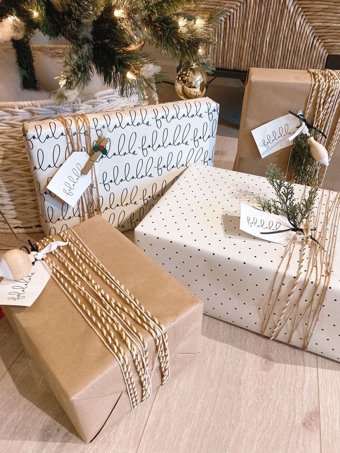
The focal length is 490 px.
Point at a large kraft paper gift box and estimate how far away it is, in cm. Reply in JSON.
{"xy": [86, 351], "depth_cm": 67.8}
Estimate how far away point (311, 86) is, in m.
1.004
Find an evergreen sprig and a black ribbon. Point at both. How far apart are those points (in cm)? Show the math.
Evergreen sprig: pixel (287, 198), depth ~ 86.3 cm
Black ribbon: pixel (295, 231), depth ~ 84.1 cm
Difference in the image plane ~ 5.8 cm
Depth difference = 86.3 - 84.1 = 2.2 cm
Distance = sqrt(difference in the image plane**2 + depth difference**2) = sqrt(5.8**2 + 2.2**2) = 6.2 cm
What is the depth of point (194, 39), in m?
0.946
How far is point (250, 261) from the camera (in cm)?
79.0
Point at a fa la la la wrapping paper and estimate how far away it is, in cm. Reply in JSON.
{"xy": [126, 158], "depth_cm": 96.6}
